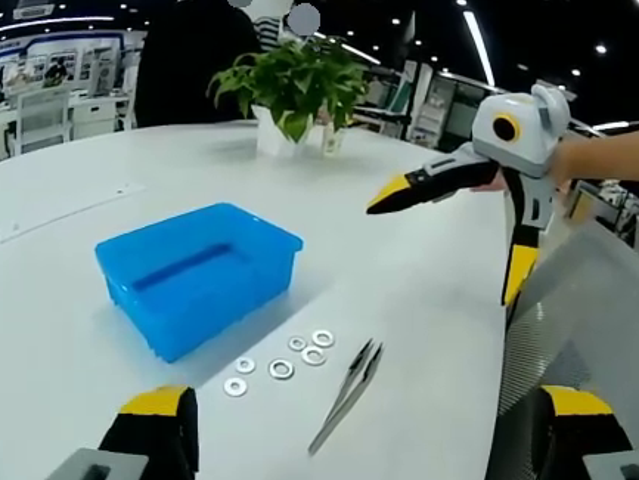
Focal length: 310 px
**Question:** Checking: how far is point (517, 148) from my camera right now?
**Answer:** 22.0cm

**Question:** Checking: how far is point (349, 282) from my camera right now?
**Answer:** 34.0cm

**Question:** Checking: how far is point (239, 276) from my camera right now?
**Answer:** 23.6cm

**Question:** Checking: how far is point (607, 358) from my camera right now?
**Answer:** 16.9cm

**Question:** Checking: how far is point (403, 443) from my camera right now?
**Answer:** 17.2cm

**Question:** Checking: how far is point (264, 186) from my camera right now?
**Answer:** 57.2cm

